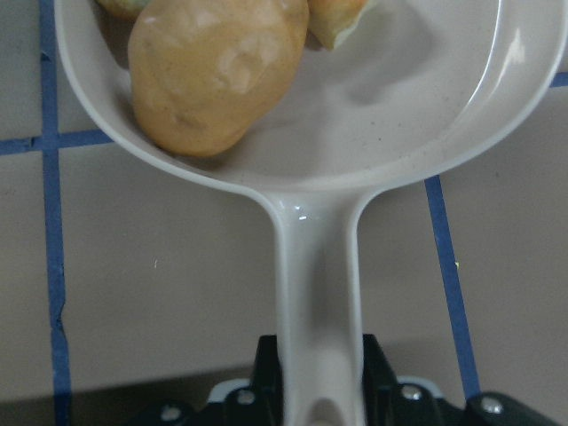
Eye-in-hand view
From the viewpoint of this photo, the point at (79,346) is 250 millimetres away.
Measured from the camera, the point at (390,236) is 267 millimetres away.
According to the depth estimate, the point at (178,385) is 249 millimetres from the camera.
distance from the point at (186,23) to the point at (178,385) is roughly 202 millimetres
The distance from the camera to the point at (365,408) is 135 millimetres.
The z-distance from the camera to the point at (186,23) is 170 millimetres.
